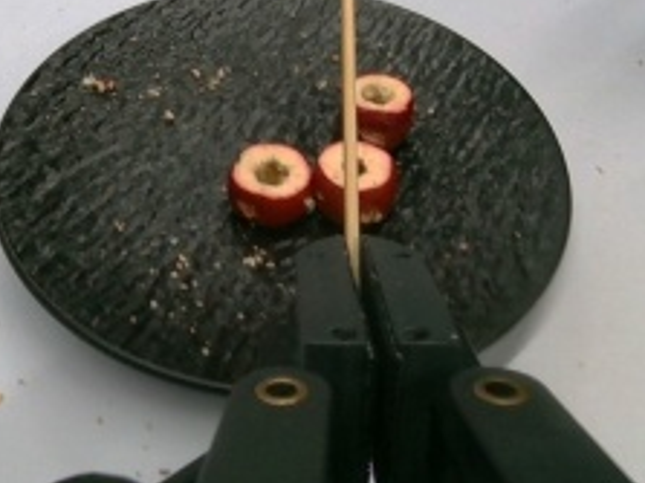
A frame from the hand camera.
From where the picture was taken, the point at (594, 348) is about 21.7 cm away.
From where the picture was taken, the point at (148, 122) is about 24.7 cm away.
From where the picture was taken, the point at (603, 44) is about 33.5 cm away.
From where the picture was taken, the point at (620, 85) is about 31.4 cm away.
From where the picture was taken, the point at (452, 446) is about 7.1 cm away.
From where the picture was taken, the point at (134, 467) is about 17.5 cm away.
